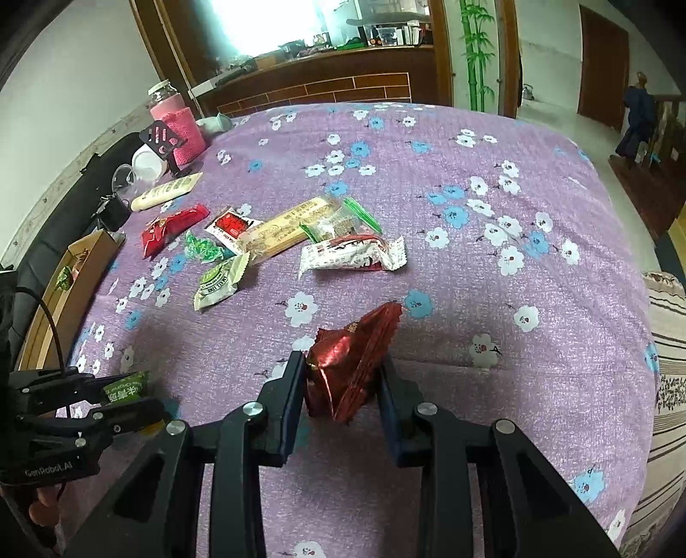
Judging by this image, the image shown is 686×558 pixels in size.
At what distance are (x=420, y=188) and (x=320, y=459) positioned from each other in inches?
8.40

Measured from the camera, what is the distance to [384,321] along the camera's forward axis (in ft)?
0.332

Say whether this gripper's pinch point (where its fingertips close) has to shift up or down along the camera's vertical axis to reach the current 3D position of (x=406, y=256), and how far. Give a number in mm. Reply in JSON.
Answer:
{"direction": "up", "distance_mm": 59}

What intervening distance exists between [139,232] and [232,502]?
0.391m

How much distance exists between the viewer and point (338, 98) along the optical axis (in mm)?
815

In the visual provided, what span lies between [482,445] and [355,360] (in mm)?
56

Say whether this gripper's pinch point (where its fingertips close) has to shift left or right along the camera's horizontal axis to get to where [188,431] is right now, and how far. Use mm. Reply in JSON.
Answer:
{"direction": "left", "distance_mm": 48}

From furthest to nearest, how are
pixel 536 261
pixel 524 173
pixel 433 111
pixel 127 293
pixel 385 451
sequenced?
pixel 433 111 > pixel 127 293 > pixel 524 173 > pixel 536 261 > pixel 385 451

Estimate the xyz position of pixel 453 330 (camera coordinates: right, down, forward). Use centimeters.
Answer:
(6.3, 2.3, 13.8)

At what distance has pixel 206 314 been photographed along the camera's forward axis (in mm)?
179

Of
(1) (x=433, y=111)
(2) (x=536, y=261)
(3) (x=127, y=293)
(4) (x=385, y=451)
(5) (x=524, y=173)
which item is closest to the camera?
(4) (x=385, y=451)

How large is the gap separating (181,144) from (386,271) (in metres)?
0.418

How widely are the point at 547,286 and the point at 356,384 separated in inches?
5.18

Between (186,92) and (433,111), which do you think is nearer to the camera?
(433,111)

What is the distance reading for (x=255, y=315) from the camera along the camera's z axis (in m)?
0.171

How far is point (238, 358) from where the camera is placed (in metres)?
0.154

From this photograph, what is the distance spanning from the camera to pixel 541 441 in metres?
0.088

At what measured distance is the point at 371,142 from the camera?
27.0 centimetres

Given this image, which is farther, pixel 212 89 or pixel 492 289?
pixel 212 89

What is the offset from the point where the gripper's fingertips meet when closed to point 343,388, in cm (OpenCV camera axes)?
(0.0, 0.1, -3.5)

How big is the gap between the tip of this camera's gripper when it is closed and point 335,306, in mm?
43

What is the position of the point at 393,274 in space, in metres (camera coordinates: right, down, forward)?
(0.034, -0.010, 0.168)

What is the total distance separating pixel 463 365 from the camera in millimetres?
125

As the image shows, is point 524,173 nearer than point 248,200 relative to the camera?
Yes

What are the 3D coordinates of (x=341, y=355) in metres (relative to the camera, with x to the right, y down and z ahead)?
(0.000, 0.025, 0.098)

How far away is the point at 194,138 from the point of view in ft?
1.257

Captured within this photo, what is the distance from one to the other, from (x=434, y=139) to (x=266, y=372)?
0.920ft
